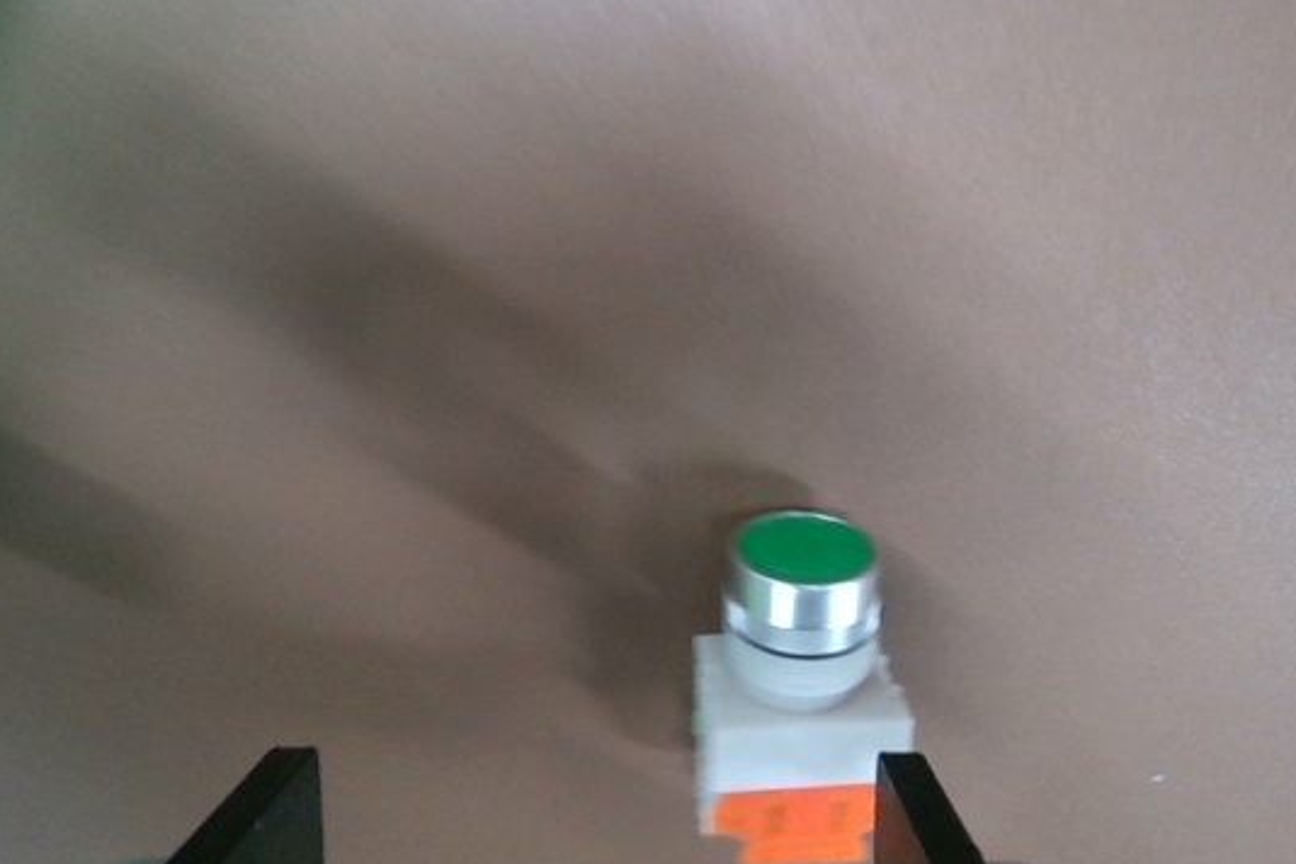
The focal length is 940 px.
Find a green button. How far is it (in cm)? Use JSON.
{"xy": [794, 544], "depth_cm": 16.9}
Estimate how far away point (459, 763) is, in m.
0.196
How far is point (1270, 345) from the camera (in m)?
0.171
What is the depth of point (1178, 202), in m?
0.160
